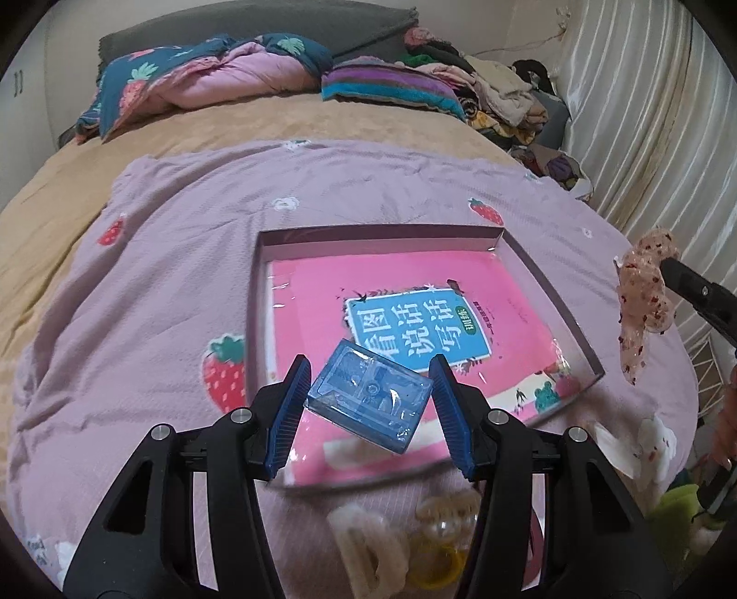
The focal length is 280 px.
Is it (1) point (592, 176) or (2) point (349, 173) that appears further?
(1) point (592, 176)

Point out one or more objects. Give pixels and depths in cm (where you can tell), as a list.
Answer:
- pale curtain (654,106)
- blue title panel (418,329): 24.9 cm
- tan sheet (285,125): 60.8 cm
- shallow mauve cardboard box lid (527,289): 30.6 cm
- small clear blue plastic case (368,401)

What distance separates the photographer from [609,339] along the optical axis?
0.28 metres

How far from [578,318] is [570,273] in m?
0.09

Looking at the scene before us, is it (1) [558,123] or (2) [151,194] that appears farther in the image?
(1) [558,123]

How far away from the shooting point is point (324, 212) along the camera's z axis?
341 millimetres

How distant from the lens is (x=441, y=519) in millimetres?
123

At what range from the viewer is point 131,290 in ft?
0.68

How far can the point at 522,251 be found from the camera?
1.024 feet

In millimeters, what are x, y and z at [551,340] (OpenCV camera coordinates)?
(204, 52, 265)

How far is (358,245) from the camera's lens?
0.30 metres

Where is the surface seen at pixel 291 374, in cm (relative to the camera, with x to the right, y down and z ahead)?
(-2.8, 3.0, 10.0)

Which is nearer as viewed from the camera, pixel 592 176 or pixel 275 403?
pixel 275 403

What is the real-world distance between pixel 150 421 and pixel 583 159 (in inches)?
85.15

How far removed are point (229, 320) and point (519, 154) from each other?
1751mm

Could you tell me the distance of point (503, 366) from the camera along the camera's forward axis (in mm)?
237

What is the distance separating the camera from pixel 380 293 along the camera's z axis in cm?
27.6

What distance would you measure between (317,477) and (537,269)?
30.9 centimetres
